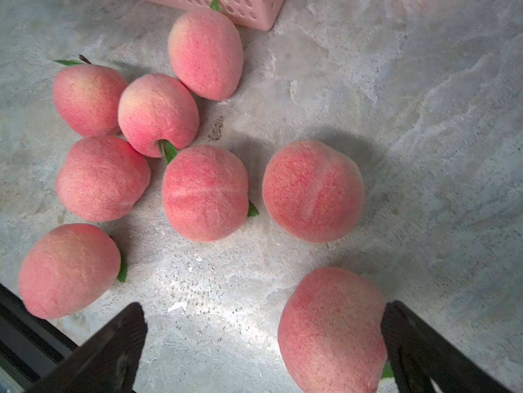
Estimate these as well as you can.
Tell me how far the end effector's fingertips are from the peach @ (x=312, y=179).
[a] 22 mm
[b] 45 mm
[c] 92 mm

[c] 92 mm

